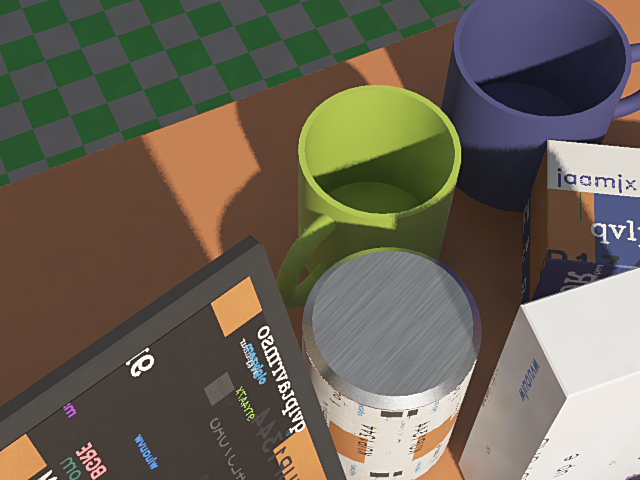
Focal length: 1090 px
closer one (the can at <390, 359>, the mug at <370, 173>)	The can.
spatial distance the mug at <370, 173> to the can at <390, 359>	18.3 centimetres.
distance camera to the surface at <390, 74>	64.9 centimetres.
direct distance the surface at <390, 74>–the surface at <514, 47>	7.7 centimetres.
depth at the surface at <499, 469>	46.3 centimetres.
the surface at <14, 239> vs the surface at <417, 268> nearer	The surface at <417, 268>.
